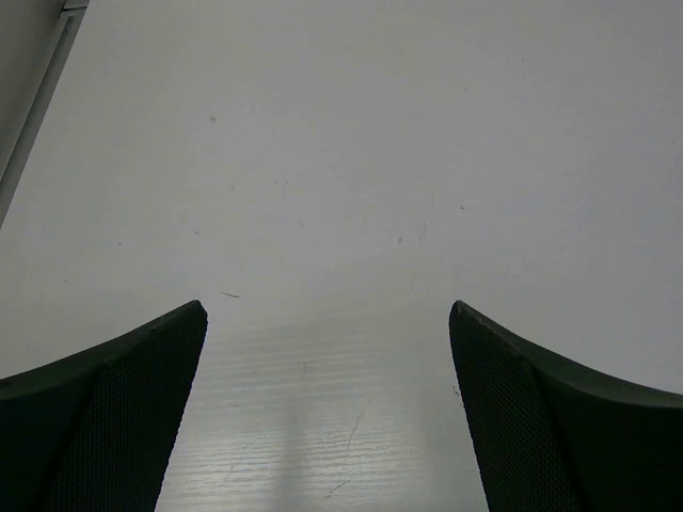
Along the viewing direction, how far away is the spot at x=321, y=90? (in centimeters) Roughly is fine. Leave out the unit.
36

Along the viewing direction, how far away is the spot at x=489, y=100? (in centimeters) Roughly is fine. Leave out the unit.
33

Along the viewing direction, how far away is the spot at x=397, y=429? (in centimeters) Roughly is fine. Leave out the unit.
22

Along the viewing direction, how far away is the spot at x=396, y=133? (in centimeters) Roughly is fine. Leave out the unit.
32

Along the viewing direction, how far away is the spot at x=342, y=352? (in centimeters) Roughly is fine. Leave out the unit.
24

